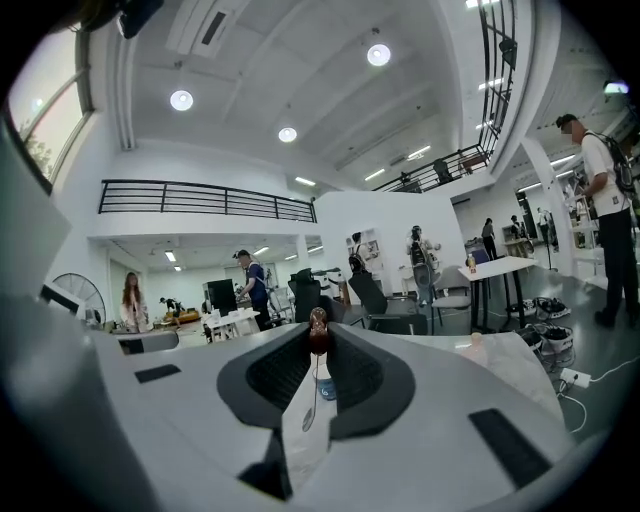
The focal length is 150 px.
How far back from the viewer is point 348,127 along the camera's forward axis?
4409 millimetres

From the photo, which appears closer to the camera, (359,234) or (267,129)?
(359,234)

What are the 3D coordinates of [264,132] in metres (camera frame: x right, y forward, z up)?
(-1.892, 4.068, 4.041)

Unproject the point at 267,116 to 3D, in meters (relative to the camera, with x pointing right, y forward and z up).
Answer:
(-1.627, 3.494, 4.155)

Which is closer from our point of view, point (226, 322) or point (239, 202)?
point (226, 322)

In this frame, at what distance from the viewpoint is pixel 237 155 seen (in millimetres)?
3726

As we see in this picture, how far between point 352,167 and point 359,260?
5771 millimetres

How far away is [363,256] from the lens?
2951mm

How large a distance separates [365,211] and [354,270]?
1.649 m

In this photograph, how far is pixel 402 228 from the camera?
122.19 inches

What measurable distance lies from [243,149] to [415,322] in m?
5.672

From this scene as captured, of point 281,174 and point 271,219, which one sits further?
point 281,174

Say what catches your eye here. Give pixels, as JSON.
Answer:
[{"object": "spoon", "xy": [318, 337]}]

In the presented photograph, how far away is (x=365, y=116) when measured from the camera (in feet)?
12.928

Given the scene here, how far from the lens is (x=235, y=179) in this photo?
3685 millimetres

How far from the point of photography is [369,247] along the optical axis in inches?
141.53

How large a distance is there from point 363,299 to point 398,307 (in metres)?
1.977

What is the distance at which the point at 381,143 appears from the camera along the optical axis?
5.178 meters
